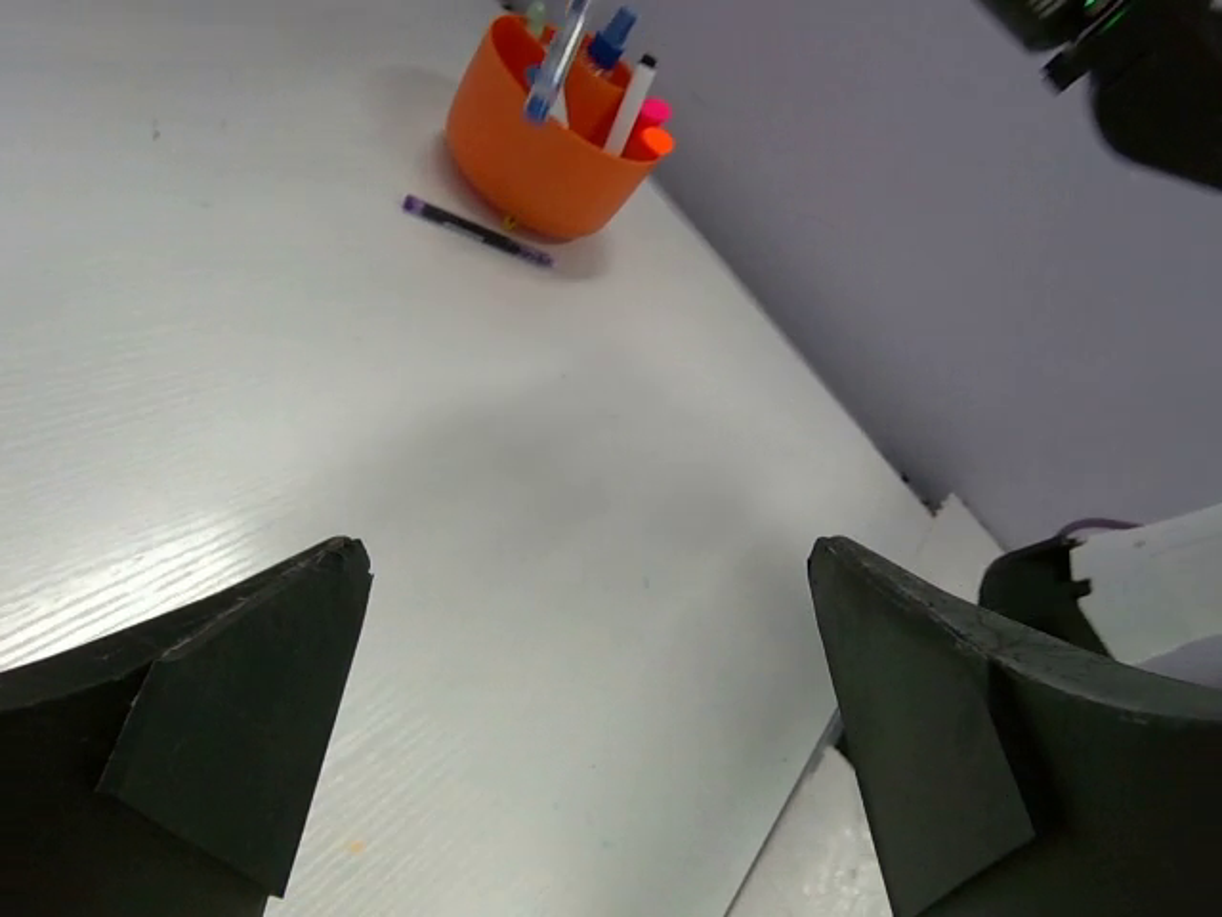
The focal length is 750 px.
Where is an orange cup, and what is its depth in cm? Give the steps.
Position in the image: (545, 176)
Edges: (458, 88), (639, 184)
Size in the image = sqrt((639 - 458)**2 + (184 - 88)**2) = 205 px
Actual size ~ 13.9 cm
Distance from the camera = focal length * actual size / size in the image = 750 * 13.9 / 205 = 50.9 cm
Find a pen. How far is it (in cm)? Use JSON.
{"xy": [413, 205], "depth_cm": 49.4}
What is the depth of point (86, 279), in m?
0.333
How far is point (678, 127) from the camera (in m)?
0.776
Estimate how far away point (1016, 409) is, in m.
0.695
